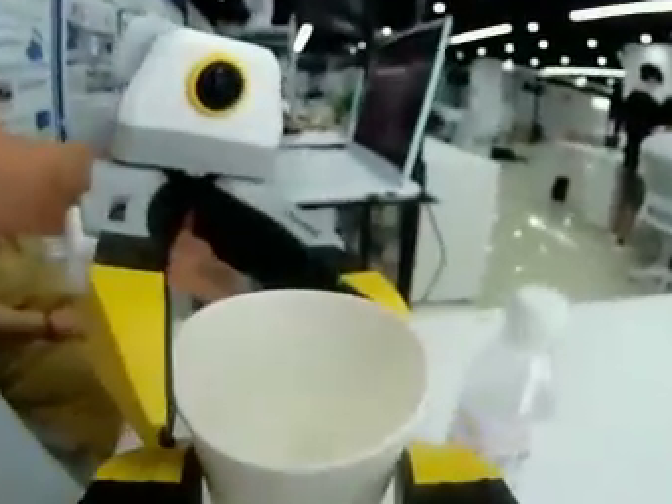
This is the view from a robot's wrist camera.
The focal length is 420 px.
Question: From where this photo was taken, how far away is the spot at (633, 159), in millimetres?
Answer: Approximately 2662 millimetres.

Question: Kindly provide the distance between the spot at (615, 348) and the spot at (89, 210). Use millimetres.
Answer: Approximately 575 millimetres.

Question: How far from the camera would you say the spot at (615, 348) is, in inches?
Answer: Approximately 17.8 inches.

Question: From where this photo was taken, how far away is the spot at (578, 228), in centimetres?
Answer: Approximately 356.6 centimetres.

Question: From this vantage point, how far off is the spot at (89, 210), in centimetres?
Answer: Approximately 12.7 centimetres.

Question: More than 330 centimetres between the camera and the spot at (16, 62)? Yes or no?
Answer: No.

